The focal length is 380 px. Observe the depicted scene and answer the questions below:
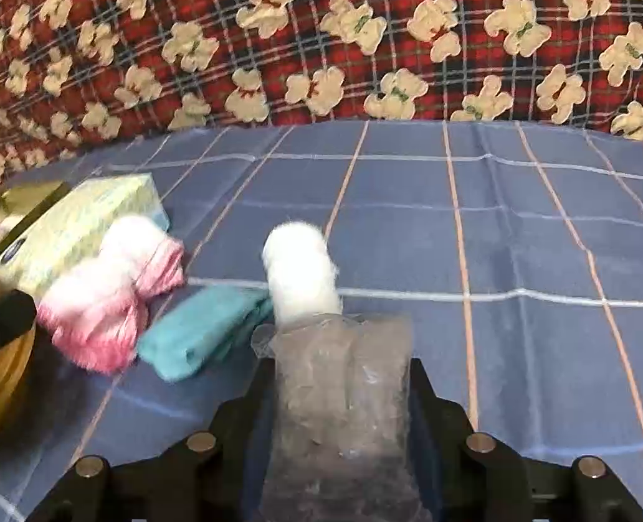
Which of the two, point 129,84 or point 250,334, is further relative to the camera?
point 129,84

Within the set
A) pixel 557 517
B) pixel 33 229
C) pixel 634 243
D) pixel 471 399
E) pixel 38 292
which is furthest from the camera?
pixel 33 229

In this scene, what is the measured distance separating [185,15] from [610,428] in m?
0.530

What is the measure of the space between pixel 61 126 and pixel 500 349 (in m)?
0.675

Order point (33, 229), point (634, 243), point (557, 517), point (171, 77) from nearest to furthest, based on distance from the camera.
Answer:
point (557, 517) → point (634, 243) → point (33, 229) → point (171, 77)

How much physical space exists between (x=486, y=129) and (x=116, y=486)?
17.08 inches

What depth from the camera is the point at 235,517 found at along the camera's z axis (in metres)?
0.062

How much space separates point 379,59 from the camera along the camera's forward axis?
0.390 meters

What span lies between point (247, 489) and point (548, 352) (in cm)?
15.7

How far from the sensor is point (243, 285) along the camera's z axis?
9.08 inches

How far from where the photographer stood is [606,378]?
141mm

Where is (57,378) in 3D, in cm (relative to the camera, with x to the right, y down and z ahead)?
(-16.2, 7.0, 18.5)

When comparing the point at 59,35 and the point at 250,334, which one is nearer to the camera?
the point at 250,334

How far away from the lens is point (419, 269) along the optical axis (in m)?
0.223

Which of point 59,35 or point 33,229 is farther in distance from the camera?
point 59,35

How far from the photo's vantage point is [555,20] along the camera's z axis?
11.76 inches

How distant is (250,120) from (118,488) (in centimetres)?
47.3

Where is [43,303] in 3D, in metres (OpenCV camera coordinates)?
(-0.153, 0.022, 0.168)

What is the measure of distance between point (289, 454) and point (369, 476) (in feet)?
0.080

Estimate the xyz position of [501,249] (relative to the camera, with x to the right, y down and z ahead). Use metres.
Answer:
(0.114, -0.008, 0.224)

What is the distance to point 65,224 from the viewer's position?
0.723 ft

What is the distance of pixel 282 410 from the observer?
0.109 meters

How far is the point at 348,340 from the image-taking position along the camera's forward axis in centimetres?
11.6
